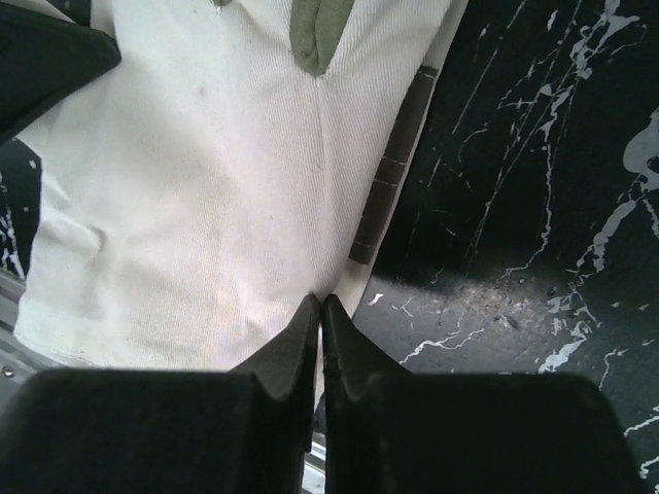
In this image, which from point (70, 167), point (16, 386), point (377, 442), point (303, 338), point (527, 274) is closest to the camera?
point (377, 442)

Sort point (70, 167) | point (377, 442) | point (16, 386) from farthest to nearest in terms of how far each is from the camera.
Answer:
point (16, 386)
point (70, 167)
point (377, 442)

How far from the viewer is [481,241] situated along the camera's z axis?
0.491 ft

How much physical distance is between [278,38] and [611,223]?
12.5cm

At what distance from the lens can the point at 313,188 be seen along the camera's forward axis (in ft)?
0.464

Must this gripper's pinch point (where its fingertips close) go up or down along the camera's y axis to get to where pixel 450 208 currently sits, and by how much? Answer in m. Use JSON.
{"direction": "up", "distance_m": 0.035}

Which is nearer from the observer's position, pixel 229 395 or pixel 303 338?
pixel 229 395

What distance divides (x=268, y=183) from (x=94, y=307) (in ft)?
0.368

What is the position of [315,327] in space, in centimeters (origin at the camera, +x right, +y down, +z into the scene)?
(-0.4, 2.1, 11.2)

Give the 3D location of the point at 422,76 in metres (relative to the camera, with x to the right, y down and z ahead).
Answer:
(0.031, -0.060, 0.137)

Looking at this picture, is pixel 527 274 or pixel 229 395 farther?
pixel 527 274

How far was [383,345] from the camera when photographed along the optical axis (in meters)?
0.180

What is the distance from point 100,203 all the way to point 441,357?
0.162 m

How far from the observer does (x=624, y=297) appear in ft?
0.459

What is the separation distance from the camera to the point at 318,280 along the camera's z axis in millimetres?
151

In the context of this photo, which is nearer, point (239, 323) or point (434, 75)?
point (434, 75)

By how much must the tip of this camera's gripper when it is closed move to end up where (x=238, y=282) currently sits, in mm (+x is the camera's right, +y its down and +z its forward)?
(-37, -6, 23)

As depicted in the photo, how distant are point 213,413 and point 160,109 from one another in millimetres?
158

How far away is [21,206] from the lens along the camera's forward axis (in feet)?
0.745

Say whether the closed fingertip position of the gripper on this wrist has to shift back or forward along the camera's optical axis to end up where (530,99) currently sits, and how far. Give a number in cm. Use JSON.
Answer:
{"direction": "back", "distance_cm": 2.1}

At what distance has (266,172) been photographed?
148 millimetres

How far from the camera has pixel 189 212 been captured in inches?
6.66

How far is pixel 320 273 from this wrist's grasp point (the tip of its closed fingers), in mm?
12

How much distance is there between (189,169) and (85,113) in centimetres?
5.1

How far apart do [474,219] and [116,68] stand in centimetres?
15.2

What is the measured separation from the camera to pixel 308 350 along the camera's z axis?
94 mm

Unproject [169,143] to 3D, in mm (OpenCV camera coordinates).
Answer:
(-65, -44, 163)
